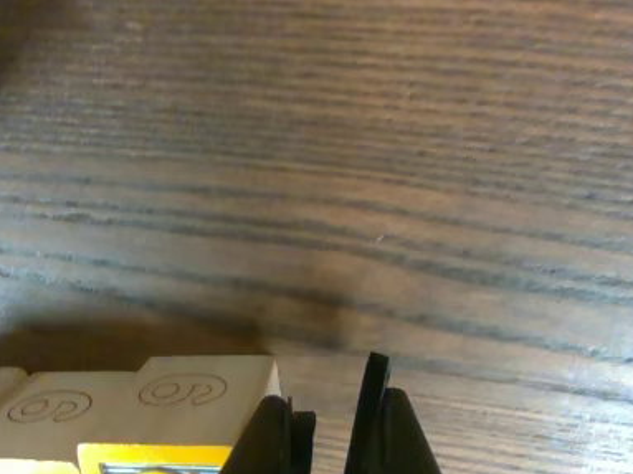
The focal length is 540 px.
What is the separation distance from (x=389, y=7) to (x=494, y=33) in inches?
0.74

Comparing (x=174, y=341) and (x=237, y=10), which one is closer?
(x=237, y=10)

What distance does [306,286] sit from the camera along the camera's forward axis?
0.111 metres

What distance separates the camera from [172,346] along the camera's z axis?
0.391ft

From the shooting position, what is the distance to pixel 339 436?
0.121m

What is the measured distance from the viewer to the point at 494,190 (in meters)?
0.101

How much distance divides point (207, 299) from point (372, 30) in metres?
0.063

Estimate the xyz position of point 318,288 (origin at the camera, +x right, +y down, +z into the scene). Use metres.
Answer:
(0.000, 0.011, 0.111)

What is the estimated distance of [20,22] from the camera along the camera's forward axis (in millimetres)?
102

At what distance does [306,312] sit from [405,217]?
2.9cm

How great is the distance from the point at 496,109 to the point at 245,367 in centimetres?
7.1

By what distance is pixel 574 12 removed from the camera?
3.57 inches

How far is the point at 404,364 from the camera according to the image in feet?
0.373

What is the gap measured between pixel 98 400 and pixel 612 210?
0.106 metres

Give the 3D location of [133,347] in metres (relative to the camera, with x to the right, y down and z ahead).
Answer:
(-0.042, 0.025, 0.121)

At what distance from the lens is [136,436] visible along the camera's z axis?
0.309 ft

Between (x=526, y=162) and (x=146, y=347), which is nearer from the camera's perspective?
(x=526, y=162)

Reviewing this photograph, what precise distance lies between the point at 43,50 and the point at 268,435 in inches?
3.34

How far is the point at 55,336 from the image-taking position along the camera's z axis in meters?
0.122

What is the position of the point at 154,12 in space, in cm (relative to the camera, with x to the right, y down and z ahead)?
(-3.0, -4.2, 9.9)

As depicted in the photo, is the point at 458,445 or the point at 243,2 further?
the point at 458,445
